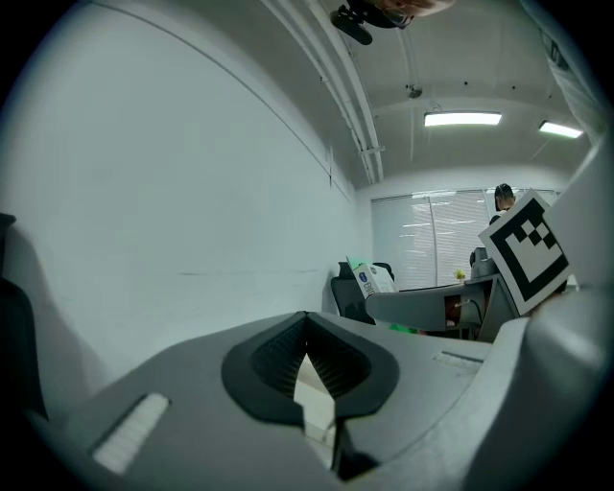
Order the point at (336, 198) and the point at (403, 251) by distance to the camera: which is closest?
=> the point at (336, 198)
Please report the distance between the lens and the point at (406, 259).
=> 2285 millimetres
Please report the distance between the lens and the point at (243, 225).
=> 645 millimetres
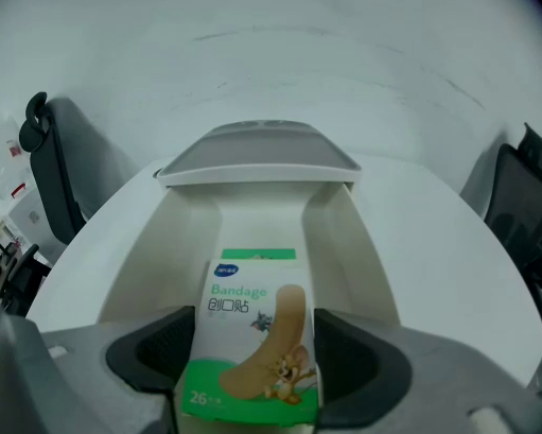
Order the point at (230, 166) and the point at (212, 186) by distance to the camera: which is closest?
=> the point at (230, 166)
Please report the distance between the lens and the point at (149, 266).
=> 110 millimetres
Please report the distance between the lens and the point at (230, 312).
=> 82 millimetres
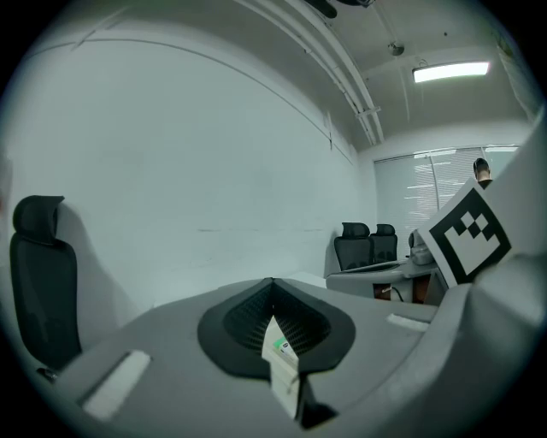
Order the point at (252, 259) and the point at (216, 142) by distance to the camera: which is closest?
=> the point at (216, 142)
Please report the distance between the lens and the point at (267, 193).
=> 762 millimetres
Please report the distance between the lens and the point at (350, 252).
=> 1181 millimetres
